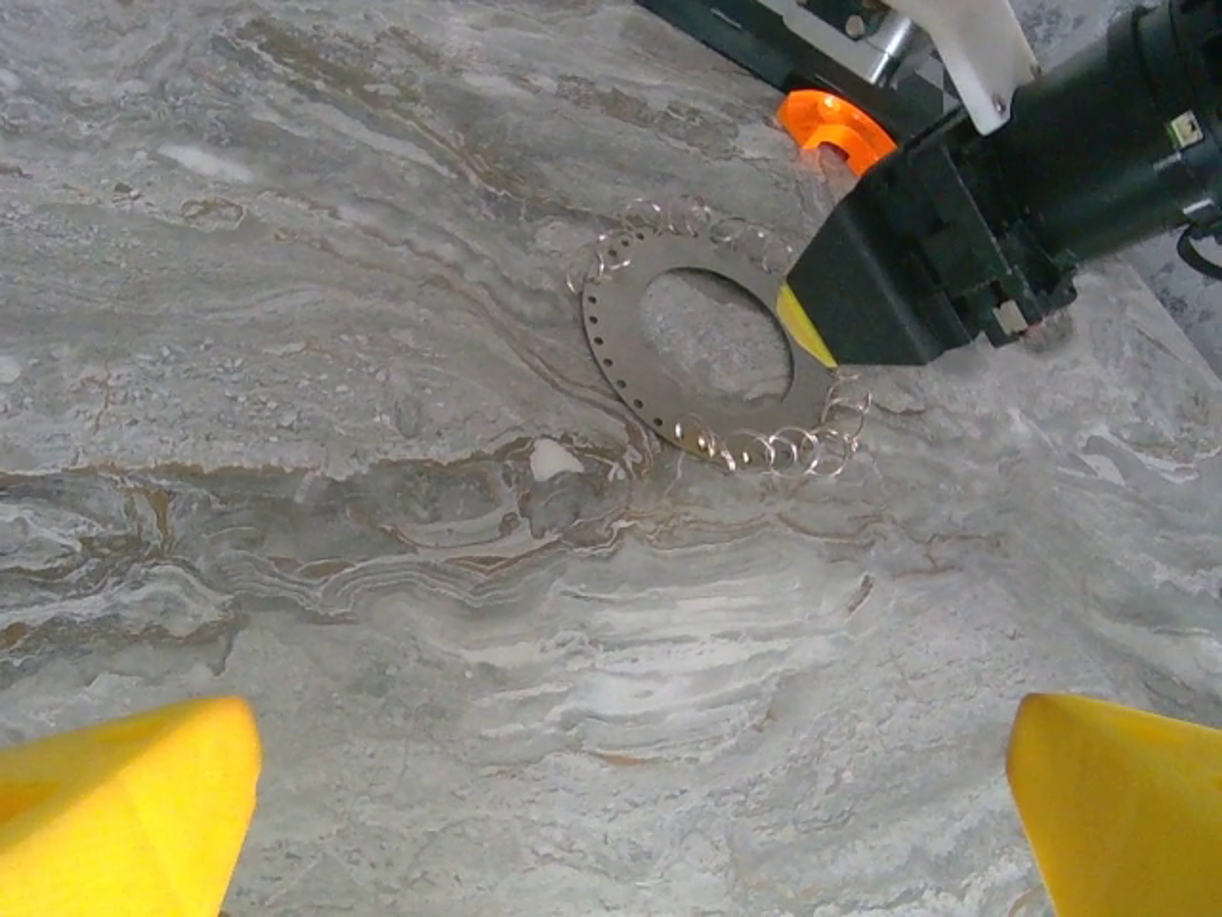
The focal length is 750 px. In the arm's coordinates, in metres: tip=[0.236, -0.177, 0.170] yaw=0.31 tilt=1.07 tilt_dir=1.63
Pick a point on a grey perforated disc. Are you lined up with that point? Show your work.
Grey perforated disc: at (631, 363)
Where the gripper would land if lowered straight down: (408, 852)
Error right in the image ≈ 0.066 m
Error up in the image ≈ 0.196 m
Image right, in the arm's axes = (cos(yaw), sin(yaw)) = (cos(0.31), sin(0.31)) = (0.952, 0.305)
Image up, in the arm's axes = (-sin(yaw), cos(yaw)) = (-0.305, 0.952)
Move = error right × image right + error up × image up = 0.066 × (0.952, 0.305) + 0.196 × (-0.305, 0.952) = (0.003, 0.207) m
New position = tip + move = (0.236, -0.177) + (0.003, 0.207) = (0.239, 0.030) m
Distance to move = √(0.003² + 0.207²) = 0.207 m
Lined up (within 0.02 m)? 0.207 ≥ 0.02, so no
